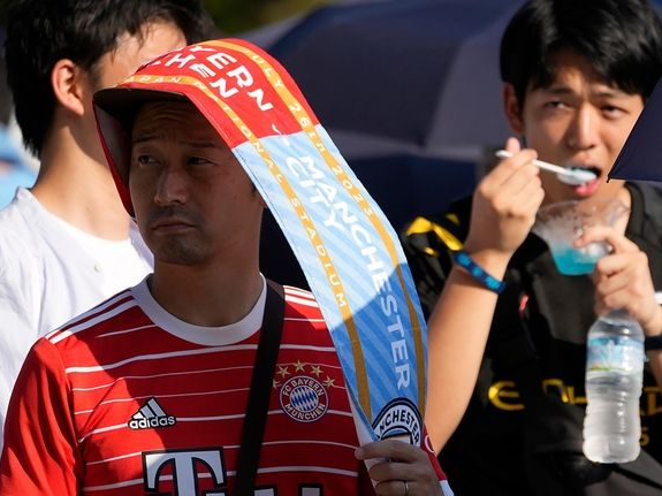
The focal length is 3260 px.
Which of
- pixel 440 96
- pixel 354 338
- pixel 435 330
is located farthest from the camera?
pixel 440 96

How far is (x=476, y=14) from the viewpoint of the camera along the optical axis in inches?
548

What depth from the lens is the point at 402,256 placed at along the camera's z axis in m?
6.34

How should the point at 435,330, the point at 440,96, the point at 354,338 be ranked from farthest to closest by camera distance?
1. the point at 440,96
2. the point at 435,330
3. the point at 354,338

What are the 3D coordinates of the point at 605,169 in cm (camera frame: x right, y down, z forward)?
(70, -20, 832)

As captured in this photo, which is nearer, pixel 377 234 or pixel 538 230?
pixel 377 234

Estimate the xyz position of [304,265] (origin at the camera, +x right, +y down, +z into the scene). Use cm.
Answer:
(-5, 3, 582)

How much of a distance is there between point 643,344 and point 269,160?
2.04m

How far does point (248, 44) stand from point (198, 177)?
1.16ft

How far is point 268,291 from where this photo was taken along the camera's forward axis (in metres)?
6.73

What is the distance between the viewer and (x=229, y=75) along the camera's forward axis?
625cm

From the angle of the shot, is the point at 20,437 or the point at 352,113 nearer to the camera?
the point at 20,437

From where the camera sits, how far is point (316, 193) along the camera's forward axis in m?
6.06

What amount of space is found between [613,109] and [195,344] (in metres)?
2.27

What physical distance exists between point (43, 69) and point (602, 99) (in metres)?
1.44

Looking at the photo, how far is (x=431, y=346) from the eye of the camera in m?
7.86

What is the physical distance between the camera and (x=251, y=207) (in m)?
6.63

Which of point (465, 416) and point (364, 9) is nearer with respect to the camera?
point (465, 416)

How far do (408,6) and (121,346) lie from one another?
8264 mm

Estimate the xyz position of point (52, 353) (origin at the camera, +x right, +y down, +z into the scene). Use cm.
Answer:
(-53, 20, 622)

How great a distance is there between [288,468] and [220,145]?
2.16 ft

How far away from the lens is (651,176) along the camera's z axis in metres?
6.45

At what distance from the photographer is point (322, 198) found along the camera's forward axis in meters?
6.07
